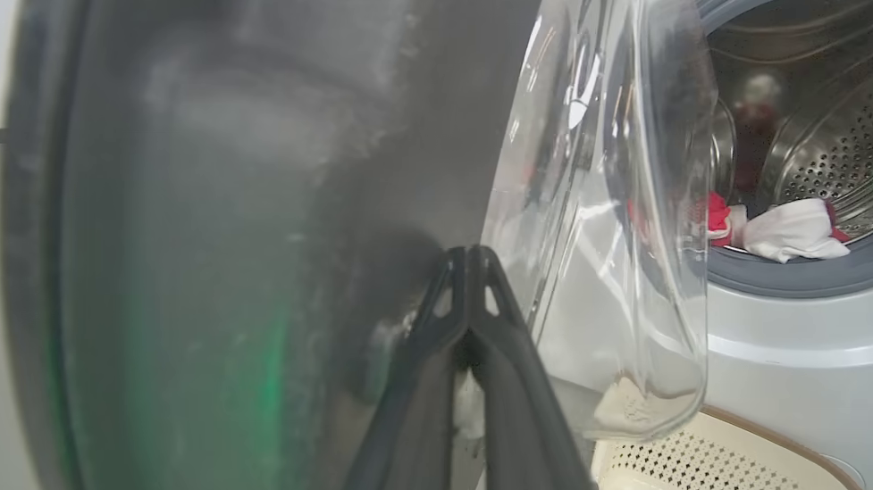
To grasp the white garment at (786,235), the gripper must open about 6.3 cm.
